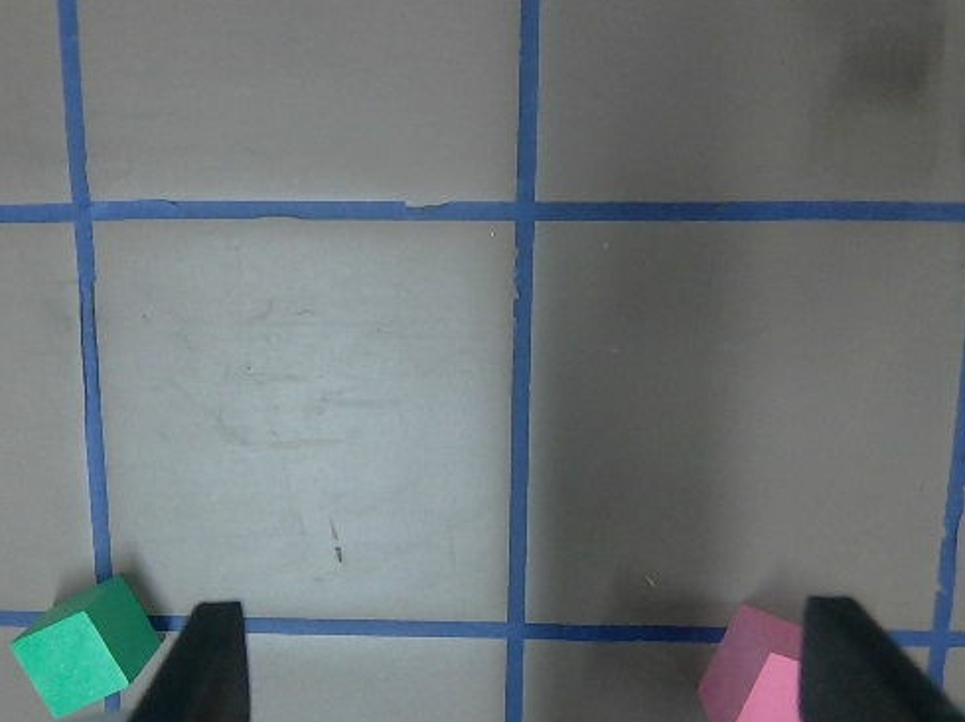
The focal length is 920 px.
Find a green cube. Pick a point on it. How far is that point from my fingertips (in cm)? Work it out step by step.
Where the fingertips would meet: pixel (522, 617), depth ≈ 15.9 cm
Green cube: pixel (91, 644), depth ≈ 49.4 cm
Forward = object depth − fingertip depth = 49.4 − 15.9 = 33.5 cm
Right of the fingertips ≈ -20.7 cm
Down from the fingertips ≈ 9.6 cm
Straight-line distance = √(forward² + right² + down²) = √(33.5² + (-20.7)² + 9.6²) = 40.5 cm
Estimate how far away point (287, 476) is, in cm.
52.2
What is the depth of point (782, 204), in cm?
48.4
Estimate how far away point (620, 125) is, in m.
0.480
